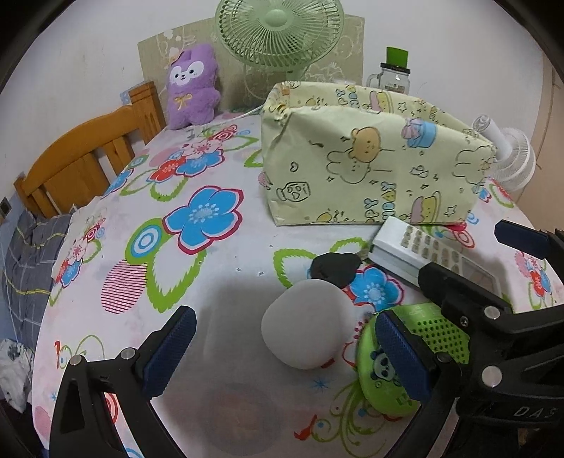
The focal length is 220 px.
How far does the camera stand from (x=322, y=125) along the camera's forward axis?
109 mm

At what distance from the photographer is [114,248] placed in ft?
0.597

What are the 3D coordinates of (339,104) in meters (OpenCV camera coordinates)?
(0.068, -0.174, 0.219)

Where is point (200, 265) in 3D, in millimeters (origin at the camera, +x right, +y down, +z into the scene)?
(-68, 15, 165)

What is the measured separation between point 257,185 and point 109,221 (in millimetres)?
201

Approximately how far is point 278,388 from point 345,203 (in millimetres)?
136

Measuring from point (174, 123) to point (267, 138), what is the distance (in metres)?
0.442

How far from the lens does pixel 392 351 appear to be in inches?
3.33

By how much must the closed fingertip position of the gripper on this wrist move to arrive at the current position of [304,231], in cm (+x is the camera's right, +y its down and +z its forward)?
(1.7, -4.7, 5.1)

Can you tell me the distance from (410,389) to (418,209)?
5.76 inches

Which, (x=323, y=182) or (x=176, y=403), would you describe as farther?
(x=323, y=182)

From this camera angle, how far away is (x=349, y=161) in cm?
12.8

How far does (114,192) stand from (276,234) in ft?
0.938

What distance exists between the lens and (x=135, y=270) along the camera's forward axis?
0.535ft

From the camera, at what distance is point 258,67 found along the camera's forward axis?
0.292 meters

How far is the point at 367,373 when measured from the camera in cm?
10.0

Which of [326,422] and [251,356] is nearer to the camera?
[326,422]

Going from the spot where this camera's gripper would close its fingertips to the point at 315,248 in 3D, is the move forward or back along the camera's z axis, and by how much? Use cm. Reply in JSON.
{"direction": "forward", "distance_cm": 3.9}

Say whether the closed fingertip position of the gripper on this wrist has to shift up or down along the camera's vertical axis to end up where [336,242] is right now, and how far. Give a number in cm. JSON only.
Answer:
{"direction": "up", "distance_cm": 3.8}

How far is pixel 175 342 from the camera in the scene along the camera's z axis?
0.084m

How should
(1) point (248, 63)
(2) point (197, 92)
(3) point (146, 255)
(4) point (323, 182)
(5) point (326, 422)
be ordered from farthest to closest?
(2) point (197, 92) → (1) point (248, 63) → (3) point (146, 255) → (4) point (323, 182) → (5) point (326, 422)

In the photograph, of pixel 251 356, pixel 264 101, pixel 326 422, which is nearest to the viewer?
pixel 326 422

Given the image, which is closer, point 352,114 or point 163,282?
point 352,114

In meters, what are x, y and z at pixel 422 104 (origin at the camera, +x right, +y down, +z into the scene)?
(0.181, -0.186, 0.196)

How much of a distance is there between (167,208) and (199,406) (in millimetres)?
200

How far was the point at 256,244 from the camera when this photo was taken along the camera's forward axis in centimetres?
17.5

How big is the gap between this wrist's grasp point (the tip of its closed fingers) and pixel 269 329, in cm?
2.2
